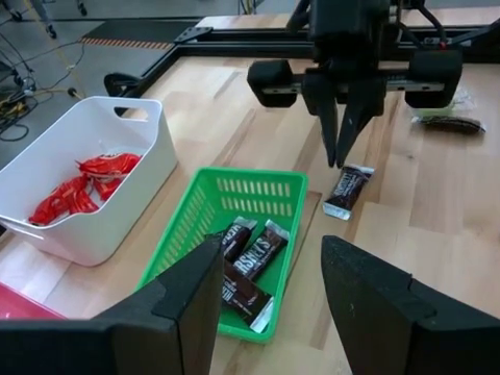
How far ahead of the fingertips, along the approach axis, is the green bin at 229,193?
(a) 23 cm
(b) 11 cm
Answer: a
Robot, how far forward along the gripper's pointing direction is the white bin at 90,131 from your fingertips?
(a) 17 cm
(b) 36 cm
Answer: b
Give me the side offset to the white bin at 90,131, measured from the fingertips.
(a) 22 cm to the right
(b) 22 cm to the left
Answer: b
Does the end effector need a leftward or rightward shift to align with the green bin at 229,193?
(a) right
(b) left
Answer: b
